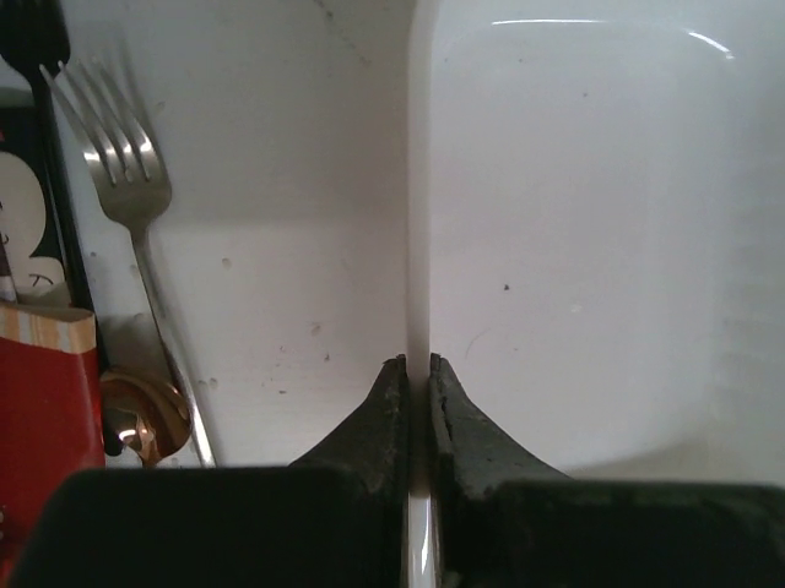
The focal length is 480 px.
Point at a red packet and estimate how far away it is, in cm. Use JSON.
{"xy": [50, 401], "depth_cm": 18.4}
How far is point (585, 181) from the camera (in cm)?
19.3
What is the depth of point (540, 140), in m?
0.188
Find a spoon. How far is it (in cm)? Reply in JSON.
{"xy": [145, 410], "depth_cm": 18.8}
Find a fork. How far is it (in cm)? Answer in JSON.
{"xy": [126, 168], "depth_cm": 17.8}
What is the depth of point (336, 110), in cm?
18.1
